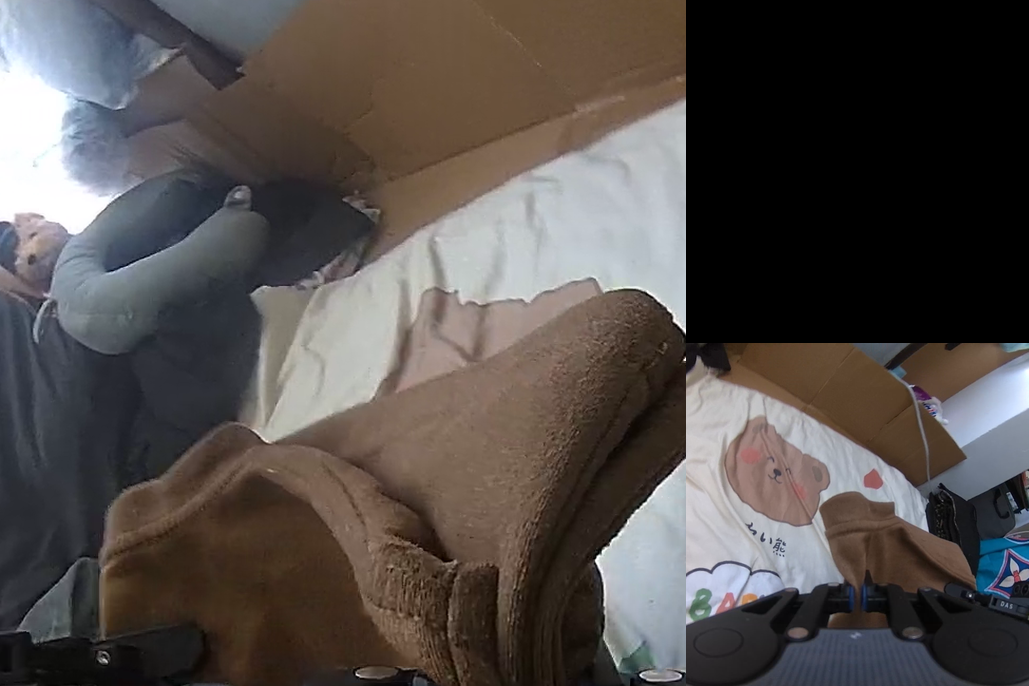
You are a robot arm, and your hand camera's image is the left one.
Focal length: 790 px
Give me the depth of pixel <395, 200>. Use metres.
0.853 m.

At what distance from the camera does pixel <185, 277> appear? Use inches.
32.9 in.

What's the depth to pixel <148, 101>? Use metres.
0.919 m.

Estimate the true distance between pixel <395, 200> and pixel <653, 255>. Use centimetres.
45.9 cm.

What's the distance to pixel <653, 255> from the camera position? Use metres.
0.423 m.

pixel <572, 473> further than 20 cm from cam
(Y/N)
N.

